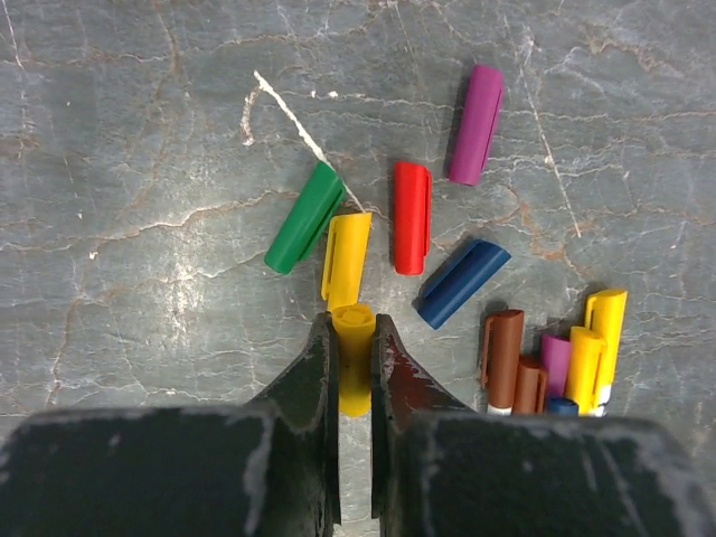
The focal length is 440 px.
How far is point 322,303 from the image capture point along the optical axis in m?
0.17

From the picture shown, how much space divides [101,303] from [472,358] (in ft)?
0.48

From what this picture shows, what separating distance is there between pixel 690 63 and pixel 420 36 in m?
0.11

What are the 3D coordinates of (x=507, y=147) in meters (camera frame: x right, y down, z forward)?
(0.056, -0.047, 0.171)

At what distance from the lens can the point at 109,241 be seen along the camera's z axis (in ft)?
0.51

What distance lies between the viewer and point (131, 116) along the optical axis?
148 mm

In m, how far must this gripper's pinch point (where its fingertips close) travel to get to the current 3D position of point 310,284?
0.03

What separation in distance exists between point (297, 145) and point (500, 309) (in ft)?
0.35

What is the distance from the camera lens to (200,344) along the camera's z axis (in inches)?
6.59

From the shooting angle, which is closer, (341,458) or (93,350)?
(93,350)

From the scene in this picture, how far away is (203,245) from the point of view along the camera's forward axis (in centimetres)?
16.0

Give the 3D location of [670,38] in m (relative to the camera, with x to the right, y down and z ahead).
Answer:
(0.122, -0.092, 0.173)

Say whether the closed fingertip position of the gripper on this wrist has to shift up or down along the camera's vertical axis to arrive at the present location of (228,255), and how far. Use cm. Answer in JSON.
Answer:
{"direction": "up", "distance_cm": 2.4}

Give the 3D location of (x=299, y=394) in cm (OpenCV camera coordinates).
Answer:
(-1.2, 2.4, 8.2)

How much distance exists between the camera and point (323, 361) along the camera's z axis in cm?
10.1

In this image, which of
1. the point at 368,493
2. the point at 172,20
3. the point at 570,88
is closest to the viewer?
the point at 172,20

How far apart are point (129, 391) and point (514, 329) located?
153 millimetres

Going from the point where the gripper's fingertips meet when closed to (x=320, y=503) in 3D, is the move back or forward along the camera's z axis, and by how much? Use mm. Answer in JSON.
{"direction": "back", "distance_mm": 83}

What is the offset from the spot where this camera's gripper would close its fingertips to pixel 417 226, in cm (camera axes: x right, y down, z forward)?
(2.2, -3.4, 1.1)

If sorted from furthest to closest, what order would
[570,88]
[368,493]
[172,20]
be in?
1. [368,493]
2. [570,88]
3. [172,20]

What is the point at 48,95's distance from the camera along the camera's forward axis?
0.469 feet

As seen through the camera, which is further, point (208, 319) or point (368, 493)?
point (368, 493)

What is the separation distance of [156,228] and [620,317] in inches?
7.41

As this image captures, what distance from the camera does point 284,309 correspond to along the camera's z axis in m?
0.17

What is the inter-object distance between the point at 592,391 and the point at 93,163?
21.4 centimetres

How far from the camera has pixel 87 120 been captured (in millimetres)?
146

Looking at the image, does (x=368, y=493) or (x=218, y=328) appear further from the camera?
(x=368, y=493)
